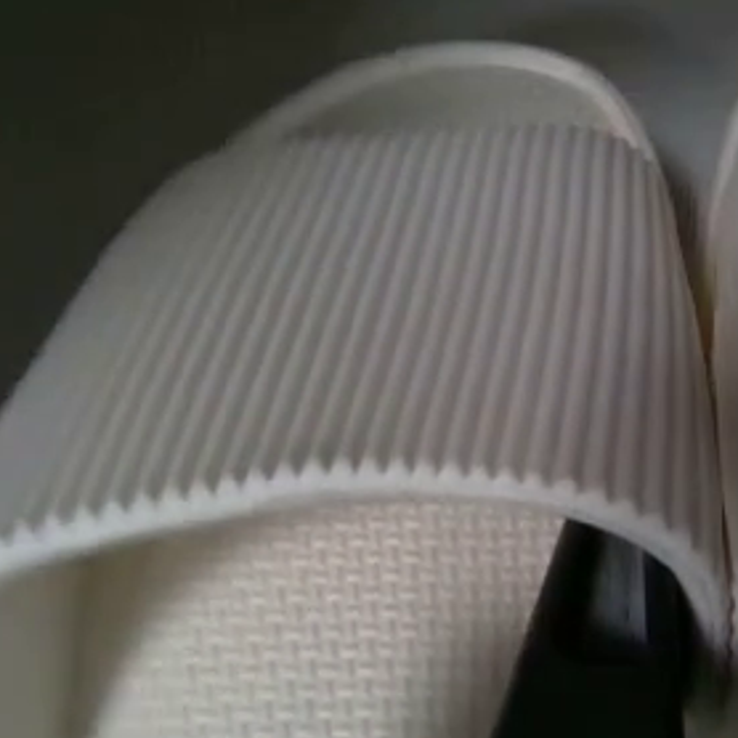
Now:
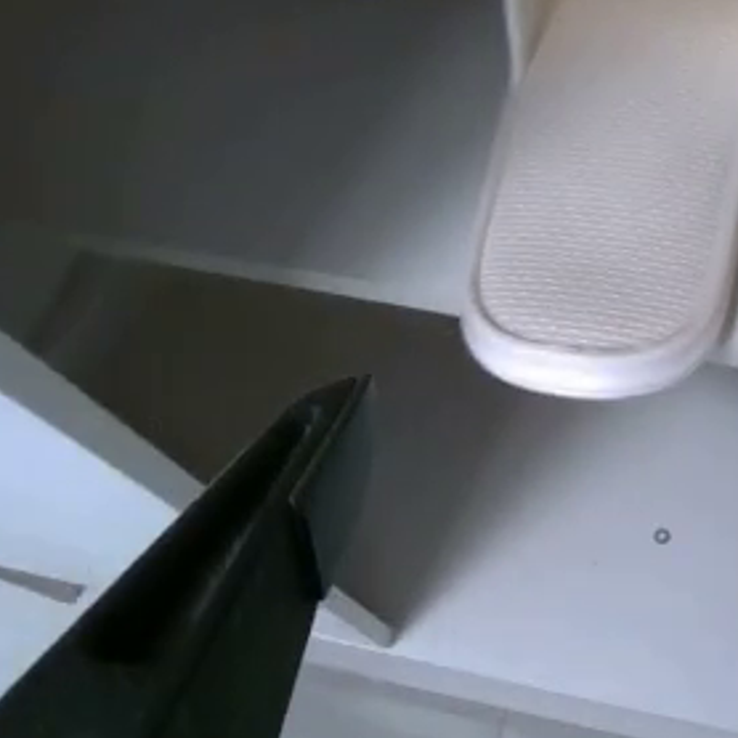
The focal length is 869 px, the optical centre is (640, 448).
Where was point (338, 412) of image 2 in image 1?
on the gripper
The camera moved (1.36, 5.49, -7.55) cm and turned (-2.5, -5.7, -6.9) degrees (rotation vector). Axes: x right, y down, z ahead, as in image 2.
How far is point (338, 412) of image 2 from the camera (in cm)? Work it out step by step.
Same point in image 1: it moves with the camera, so can't triangulate
Depth by eye ≈ 11.7 cm
